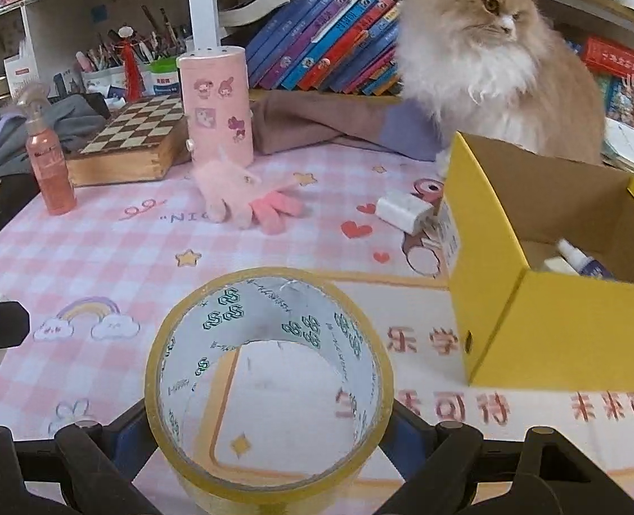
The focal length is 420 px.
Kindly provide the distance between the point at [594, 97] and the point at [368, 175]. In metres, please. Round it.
0.34 m.
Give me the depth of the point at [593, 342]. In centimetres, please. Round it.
25 cm.
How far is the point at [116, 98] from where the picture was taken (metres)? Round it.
0.78 m.
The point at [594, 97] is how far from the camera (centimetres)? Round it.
44 cm.
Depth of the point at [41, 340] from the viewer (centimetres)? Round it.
31 cm.
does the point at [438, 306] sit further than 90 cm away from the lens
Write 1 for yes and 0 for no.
0
